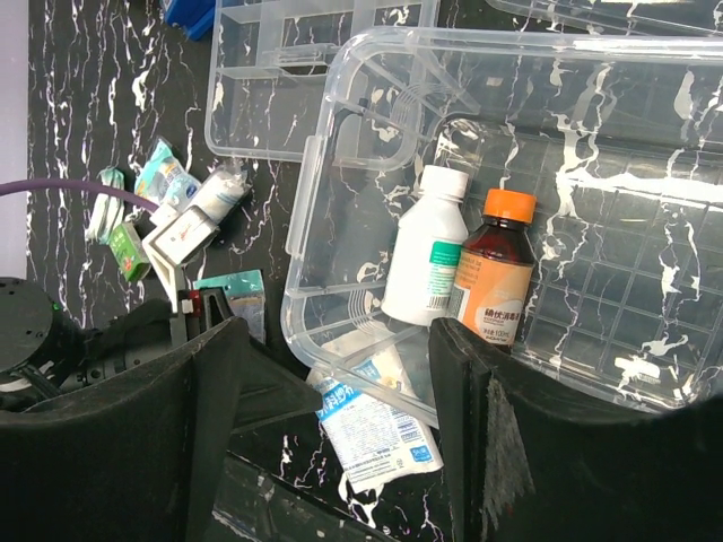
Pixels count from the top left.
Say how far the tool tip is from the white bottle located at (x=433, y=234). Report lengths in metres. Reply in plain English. Straight-line range from the fingertips to the white bottle located at (x=433, y=234): 0.139 m.
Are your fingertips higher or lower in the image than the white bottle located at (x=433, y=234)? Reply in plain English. In the image, the fingertips appear lower than the white bottle located at (x=433, y=234).
